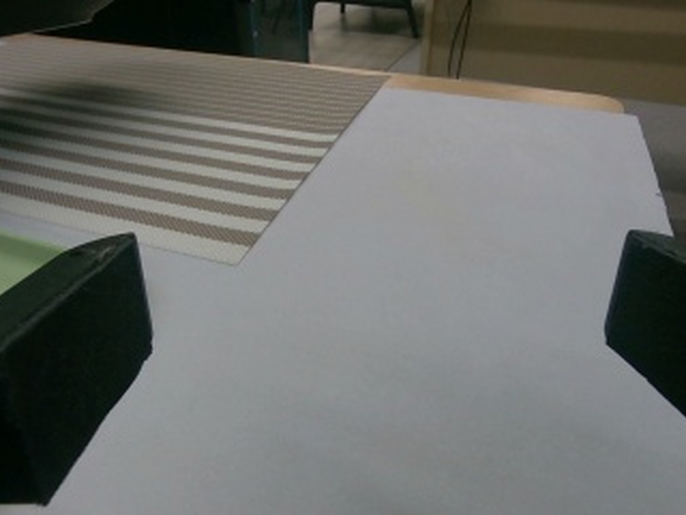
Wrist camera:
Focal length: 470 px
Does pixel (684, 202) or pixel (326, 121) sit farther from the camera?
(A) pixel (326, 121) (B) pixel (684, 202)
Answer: B
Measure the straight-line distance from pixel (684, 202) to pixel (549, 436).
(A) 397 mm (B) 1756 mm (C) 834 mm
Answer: B
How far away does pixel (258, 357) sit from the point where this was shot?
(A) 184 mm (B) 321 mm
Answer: A
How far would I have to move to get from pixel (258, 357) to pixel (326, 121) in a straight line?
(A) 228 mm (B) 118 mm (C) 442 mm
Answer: A
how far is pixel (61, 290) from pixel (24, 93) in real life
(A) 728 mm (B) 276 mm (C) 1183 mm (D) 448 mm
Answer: D
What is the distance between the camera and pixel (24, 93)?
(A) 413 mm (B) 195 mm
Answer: A
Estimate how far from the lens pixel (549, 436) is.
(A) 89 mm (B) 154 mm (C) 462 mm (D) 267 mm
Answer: B
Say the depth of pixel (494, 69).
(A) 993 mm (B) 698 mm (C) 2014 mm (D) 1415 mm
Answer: D
